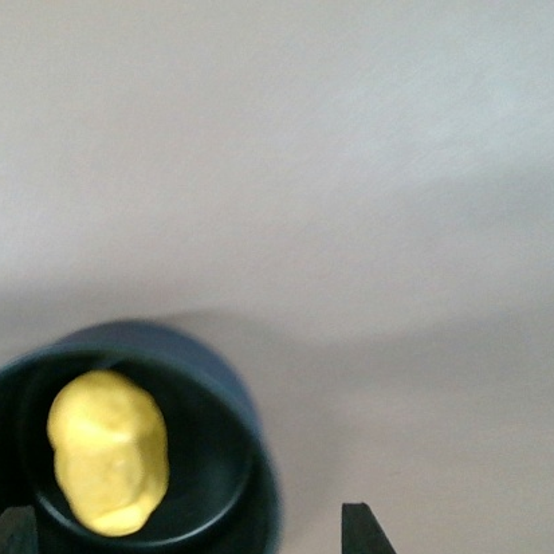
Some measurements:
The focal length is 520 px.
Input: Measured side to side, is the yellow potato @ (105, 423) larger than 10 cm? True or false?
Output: False.
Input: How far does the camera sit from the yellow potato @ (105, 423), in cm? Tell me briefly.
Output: The depth of the yellow potato @ (105, 423) is 27.7 cm.
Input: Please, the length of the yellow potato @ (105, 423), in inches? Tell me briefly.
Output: The physical length of the yellow potato @ (105, 423) comes to roughly 3.6 in.
